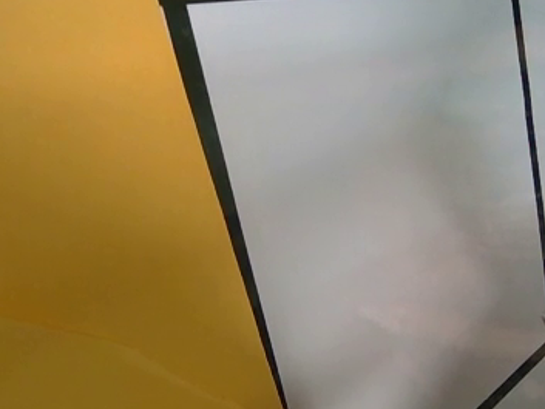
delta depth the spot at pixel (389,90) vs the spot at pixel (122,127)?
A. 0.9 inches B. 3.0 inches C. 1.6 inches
C. 1.6 inches

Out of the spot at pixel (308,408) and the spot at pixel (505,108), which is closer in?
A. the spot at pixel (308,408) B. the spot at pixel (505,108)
A. the spot at pixel (308,408)

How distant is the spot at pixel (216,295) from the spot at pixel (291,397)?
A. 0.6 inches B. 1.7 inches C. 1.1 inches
C. 1.1 inches

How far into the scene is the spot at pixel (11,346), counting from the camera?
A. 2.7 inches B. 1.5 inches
A. 2.7 inches

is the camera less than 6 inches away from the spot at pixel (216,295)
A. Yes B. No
A. Yes

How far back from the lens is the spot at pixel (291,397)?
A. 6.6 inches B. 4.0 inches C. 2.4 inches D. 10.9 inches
B. 4.0 inches

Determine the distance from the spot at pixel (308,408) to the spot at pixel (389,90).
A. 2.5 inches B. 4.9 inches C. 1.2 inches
A. 2.5 inches

